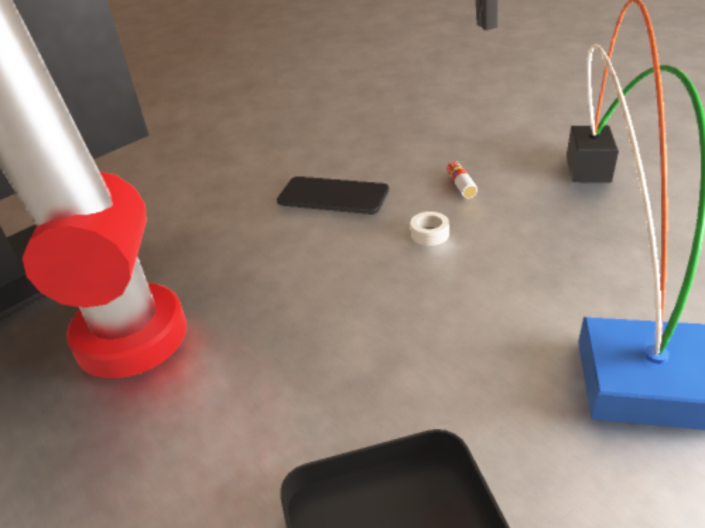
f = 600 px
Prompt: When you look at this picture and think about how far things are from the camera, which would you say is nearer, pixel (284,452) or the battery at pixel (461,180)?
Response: pixel (284,452)

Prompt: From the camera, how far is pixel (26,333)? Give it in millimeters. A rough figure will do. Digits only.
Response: 672

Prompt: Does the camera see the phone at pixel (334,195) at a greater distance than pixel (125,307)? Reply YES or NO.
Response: YES

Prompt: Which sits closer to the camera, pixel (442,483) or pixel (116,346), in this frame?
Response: pixel (442,483)

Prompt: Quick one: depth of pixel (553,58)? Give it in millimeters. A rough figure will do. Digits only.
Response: 1206

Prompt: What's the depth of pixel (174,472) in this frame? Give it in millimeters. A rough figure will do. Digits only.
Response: 513

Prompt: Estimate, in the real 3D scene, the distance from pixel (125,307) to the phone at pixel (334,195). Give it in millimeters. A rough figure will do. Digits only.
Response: 357

